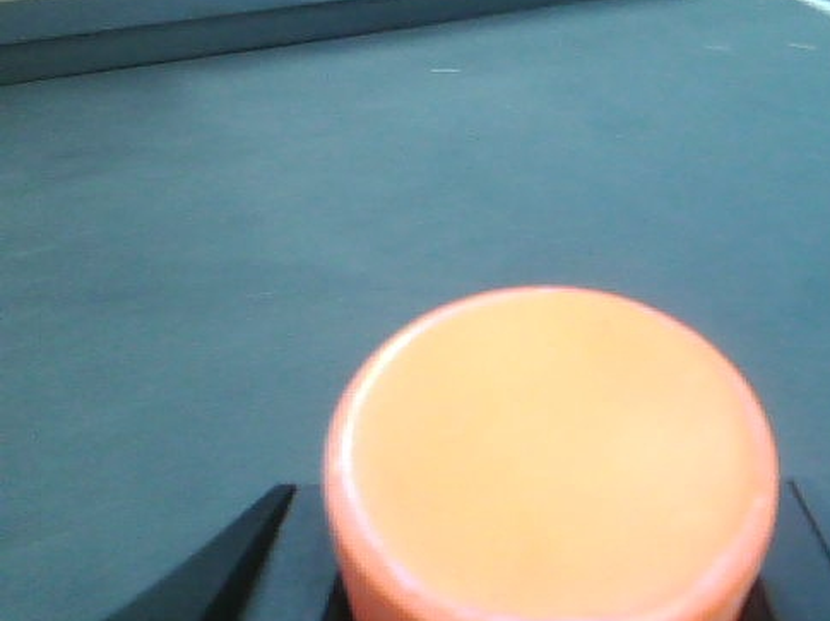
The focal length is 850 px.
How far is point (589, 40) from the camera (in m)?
0.909
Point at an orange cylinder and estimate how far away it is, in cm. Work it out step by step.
Location: (551, 490)
Endpoints: (329, 514), (776, 514)
Apparent size = 776 - 329 = 447 px
True size: about 4.5 cm
Depth = focal length * true size / apparent size = 850 * 4.5 / 447 = 8.6 cm
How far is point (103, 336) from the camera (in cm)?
54.1
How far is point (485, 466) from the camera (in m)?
0.089
